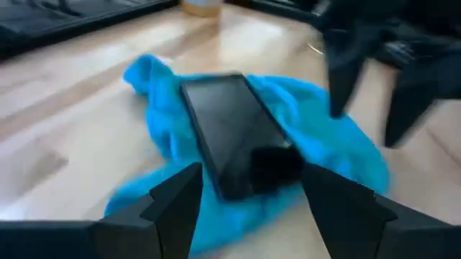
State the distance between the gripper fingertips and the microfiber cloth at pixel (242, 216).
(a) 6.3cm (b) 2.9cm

(a)

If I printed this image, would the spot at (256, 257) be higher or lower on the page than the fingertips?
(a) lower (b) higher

(a)

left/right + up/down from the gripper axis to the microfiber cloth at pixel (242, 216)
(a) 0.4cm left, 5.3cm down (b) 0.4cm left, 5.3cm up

(a)

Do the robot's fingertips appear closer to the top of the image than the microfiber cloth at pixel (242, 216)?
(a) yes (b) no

(a)

